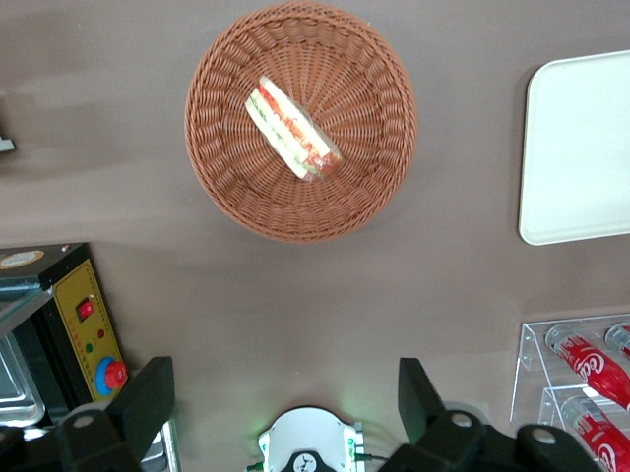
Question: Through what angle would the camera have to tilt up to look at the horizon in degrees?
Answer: 69

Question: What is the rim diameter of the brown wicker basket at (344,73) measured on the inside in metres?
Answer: 0.271

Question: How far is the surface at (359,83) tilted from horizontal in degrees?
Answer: 6

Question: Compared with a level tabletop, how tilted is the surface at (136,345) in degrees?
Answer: 0

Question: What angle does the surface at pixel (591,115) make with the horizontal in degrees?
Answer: 0

